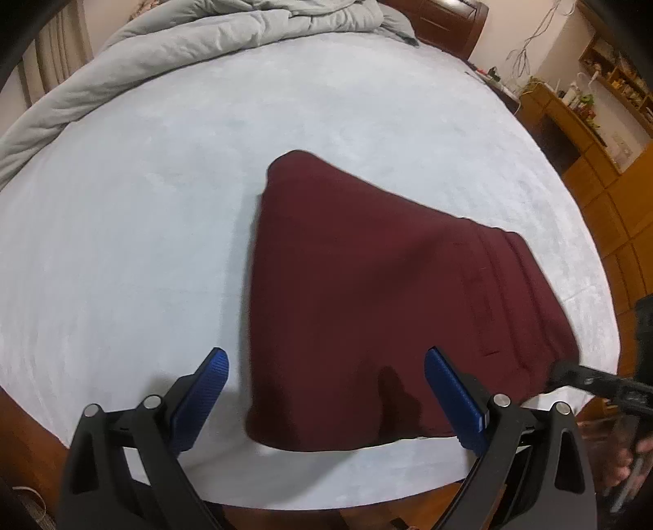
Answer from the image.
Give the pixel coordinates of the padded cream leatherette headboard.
Not in this picture.

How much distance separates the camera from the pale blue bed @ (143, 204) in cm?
21.7 centimeters.

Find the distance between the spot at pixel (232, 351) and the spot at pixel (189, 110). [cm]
38.7 centimeters.

